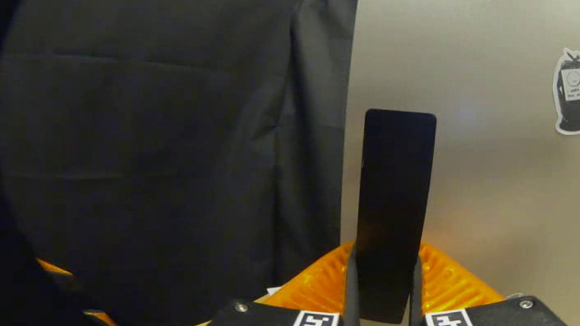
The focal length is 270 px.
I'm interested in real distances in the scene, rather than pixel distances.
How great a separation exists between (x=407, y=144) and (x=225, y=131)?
0.552 m

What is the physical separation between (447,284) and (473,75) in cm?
12.6

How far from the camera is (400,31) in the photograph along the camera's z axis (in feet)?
0.428

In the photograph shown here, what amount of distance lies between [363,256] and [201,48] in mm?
610

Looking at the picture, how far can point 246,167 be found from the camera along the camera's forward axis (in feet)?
2.013

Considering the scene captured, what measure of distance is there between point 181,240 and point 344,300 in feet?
1.949

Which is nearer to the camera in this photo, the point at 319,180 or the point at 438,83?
the point at 438,83

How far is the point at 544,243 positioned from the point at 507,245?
0.027m

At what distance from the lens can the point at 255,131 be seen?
1.968 feet

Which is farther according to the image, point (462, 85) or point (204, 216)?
point (204, 216)

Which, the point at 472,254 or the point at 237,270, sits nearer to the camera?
the point at 472,254

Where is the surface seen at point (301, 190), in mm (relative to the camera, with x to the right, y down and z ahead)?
(24, 70, 583)

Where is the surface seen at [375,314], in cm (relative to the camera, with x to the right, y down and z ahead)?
(3.9, 10.6, 12.9)

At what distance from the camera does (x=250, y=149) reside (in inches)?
23.85

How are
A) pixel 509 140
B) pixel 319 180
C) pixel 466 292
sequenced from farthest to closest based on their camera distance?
pixel 319 180 → pixel 509 140 → pixel 466 292

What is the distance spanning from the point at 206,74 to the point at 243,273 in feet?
1.860

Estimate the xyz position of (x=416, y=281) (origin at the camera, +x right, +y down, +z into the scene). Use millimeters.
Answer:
(49, 62, 96)

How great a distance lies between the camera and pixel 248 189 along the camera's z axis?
619 mm

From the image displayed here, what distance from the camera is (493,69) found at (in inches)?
4.07

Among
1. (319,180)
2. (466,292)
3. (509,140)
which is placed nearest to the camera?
(466,292)

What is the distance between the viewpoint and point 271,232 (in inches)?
25.09

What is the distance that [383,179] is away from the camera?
0.111 meters

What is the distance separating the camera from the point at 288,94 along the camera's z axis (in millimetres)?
589
